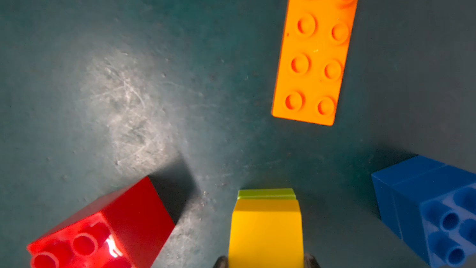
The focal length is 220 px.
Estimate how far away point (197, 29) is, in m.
0.11
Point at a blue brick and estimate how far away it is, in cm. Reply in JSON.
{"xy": [437, 203], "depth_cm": 8.9}
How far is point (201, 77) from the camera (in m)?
0.11
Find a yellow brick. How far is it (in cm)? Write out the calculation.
Location: (267, 252)
Opposite edges: (228, 254), (303, 255)
Span in the image = sqrt((303 - 228)^2 + (255 - 254)^2) = 75 px
Actual span ≈ 3.2 cm
Depth = focal length * actual span / span in the image = 220 * 3.2 / 75 = 9.4 cm
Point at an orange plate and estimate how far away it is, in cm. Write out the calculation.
Location: (322, 2)
Opposite edges: (283, 40), (347, 53)
Span in the image = sqrt((347 - 283)^2 + (53 - 40)^2) = 65 px
Actual span ≈ 3.1 cm
Depth = focal length * actual span / span in the image = 220 * 3.1 / 65 = 10.5 cm
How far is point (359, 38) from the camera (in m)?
0.12
